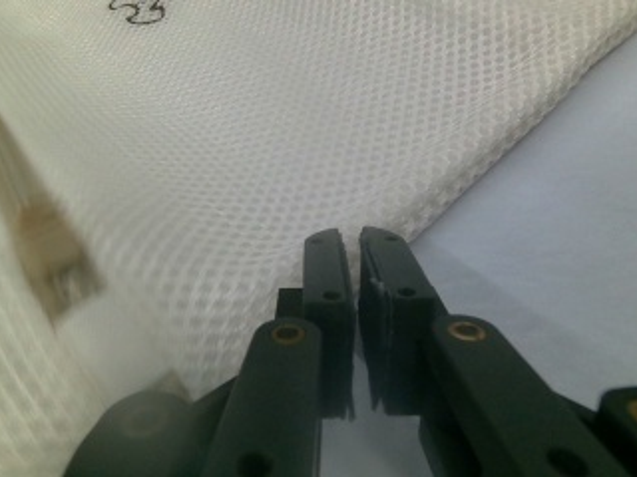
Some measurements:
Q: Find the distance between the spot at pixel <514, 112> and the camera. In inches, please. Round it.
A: 6
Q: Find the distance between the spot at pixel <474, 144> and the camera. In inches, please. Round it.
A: 6
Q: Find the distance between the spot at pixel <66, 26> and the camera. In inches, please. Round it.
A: 10
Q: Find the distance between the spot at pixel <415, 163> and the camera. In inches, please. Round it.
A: 6
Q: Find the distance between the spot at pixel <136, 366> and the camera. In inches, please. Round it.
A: 4
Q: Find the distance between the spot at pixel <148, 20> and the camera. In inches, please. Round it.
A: 9
